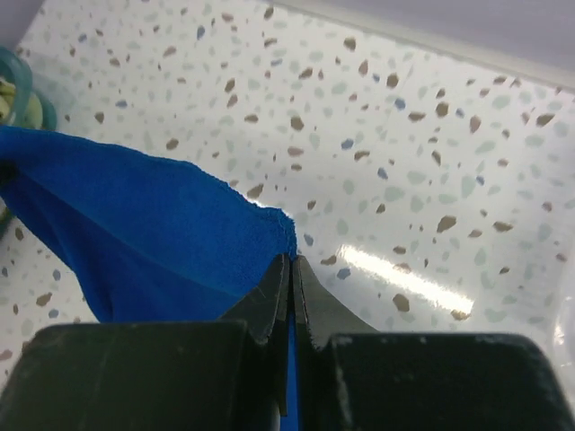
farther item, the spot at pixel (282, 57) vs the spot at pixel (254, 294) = the spot at pixel (282, 57)
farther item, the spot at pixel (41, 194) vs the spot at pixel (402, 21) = the spot at pixel (402, 21)
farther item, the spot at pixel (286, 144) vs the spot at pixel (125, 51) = the spot at pixel (125, 51)
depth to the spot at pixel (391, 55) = 44.6 centimeters
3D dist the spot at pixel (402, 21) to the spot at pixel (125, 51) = 40.1 centimeters
